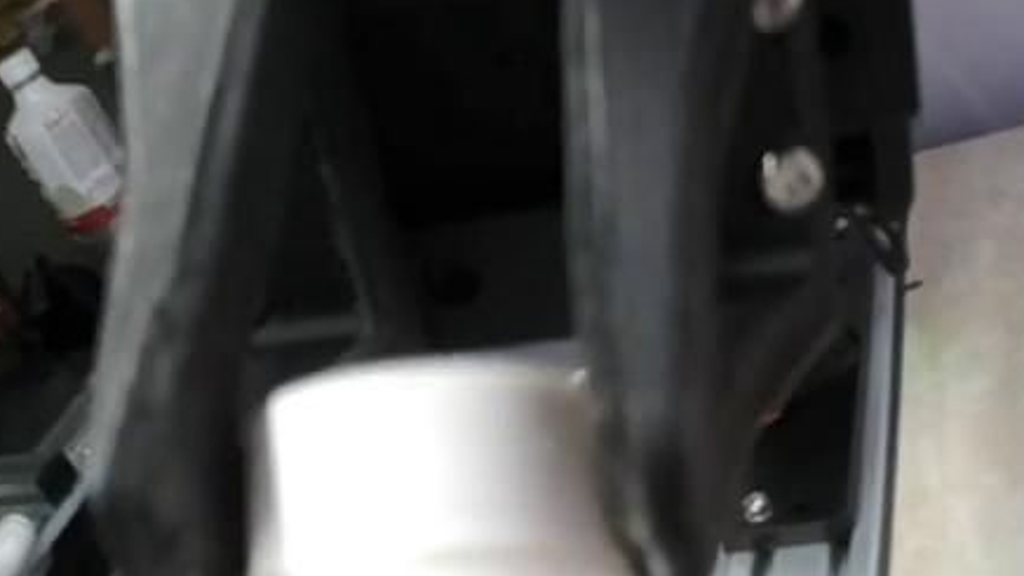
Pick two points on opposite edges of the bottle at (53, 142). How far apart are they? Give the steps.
Actual size ≈ 6.9 cm
Endpoints: (23, 163), (102, 111)
Apparent size = sqrt((102 - 23)^2 + (163 - 111)^2) = 95 px
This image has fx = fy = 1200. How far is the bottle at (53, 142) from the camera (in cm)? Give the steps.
Distance = focal length * actual size / apparent size = 1200 * 6.9 / 95 = 87.2 cm
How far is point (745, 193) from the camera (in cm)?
12.2
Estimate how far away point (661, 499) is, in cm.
6.7
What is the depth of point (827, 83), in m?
0.137
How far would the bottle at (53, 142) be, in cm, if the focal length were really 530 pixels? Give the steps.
Distance = focal length * actual size / apparent size = 530 * 6.9 / 95 = 38.5 cm
